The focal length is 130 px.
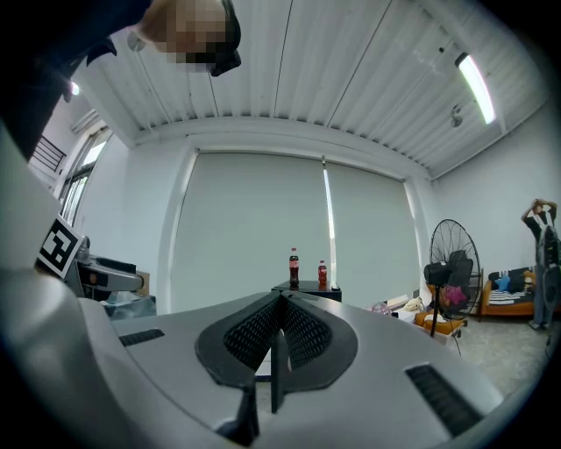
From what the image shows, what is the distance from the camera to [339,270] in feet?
4.350

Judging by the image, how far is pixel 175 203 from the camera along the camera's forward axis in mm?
1153

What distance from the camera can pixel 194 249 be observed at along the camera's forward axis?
116.5 cm

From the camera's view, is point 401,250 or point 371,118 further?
point 401,250

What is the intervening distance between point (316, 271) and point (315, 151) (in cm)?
146.9

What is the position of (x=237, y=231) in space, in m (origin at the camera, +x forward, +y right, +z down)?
(1.276, -0.443, 0.051)

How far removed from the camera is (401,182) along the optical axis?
1.864 meters

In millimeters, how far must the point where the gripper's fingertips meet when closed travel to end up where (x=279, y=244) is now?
1208

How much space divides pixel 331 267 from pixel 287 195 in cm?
92.8

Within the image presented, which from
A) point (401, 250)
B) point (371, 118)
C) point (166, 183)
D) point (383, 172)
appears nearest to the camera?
point (166, 183)

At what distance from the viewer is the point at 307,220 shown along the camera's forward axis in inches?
55.50

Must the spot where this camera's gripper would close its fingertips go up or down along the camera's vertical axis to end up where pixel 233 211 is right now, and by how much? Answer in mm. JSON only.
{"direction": "up", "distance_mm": 199}

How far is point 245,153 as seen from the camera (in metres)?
1.509

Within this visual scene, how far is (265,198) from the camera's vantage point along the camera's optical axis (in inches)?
55.04

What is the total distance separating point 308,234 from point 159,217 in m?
1.507

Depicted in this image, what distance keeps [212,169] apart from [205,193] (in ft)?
1.046

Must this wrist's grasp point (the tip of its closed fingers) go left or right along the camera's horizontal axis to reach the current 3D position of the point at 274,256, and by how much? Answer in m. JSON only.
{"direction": "left", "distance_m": 0.069}

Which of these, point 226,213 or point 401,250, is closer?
point 226,213

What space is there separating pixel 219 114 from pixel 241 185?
0.984 m

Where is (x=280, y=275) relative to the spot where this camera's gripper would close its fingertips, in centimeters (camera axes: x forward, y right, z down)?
(113.0, -1.7, 43.1)

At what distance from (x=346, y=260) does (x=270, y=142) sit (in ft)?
5.435

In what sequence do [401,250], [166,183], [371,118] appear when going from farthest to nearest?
[401,250] > [371,118] > [166,183]

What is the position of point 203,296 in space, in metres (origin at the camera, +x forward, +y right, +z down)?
(1.073, -0.757, 0.682)

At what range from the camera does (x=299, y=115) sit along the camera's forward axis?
4.404 feet

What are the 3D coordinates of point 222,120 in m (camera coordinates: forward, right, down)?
(1.264, -0.728, -1.274)

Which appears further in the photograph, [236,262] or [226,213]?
[226,213]

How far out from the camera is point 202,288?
109.1cm
